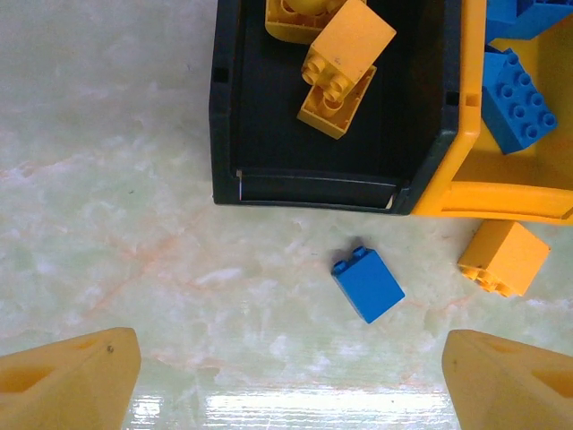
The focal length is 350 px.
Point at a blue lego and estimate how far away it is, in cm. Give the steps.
Pixel: (367, 283)
Endpoints: (350, 258), (386, 310)
Size in pixels = sqrt((386 - 350)^2 + (310 - 258)^2) = 63 px
Real size ≈ 4.1 cm
Depth = focal length * real size / size in pixels = 350 * 4.1 / 63 = 22.8 cm
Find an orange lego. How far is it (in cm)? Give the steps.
Pixel: (503, 257)
Endpoints: (483, 289), (523, 225)
Size in pixels = sqrt((523 - 483)^2 + (289 - 225)^2) = 75 px
Real size ≈ 5.1 cm
Depth = focal length * real size / size in pixels = 350 * 5.1 / 75 = 23.8 cm
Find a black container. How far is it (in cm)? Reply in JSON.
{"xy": [269, 134], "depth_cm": 23.5}
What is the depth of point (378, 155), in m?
0.242
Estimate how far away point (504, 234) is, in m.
0.229
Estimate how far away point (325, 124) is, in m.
0.222
